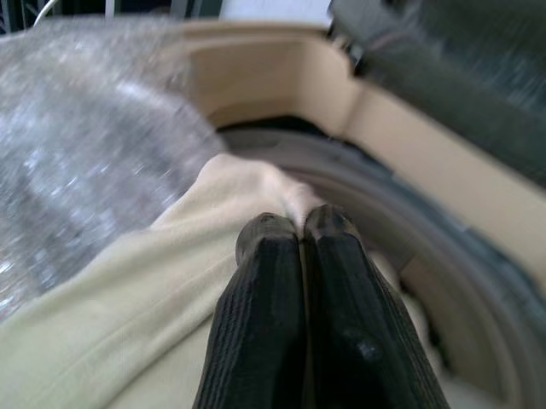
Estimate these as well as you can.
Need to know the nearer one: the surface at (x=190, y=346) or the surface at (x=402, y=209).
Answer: the surface at (x=190, y=346)
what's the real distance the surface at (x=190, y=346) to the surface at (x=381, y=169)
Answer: 35.1 cm
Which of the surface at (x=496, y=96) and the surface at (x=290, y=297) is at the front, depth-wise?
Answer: the surface at (x=290, y=297)
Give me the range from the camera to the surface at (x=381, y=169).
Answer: 39.5 cm
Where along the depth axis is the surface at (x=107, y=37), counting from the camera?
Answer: 20.0 cm
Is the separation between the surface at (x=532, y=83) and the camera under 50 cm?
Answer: yes
